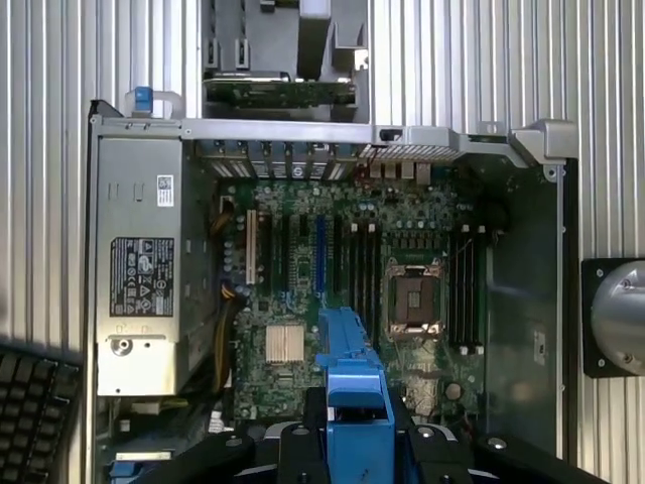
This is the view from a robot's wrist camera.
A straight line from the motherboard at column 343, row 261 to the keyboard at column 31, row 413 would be 39.0 centimeters long.
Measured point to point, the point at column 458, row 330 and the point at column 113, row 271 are 38.6 centimeters apart.
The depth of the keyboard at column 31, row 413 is 43.8 centimeters.
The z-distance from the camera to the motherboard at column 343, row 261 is 47.9 centimeters.
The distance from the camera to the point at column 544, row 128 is 34.8 centimeters.
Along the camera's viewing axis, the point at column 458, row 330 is 48.9 centimeters out.
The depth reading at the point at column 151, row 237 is 32.0 centimeters.
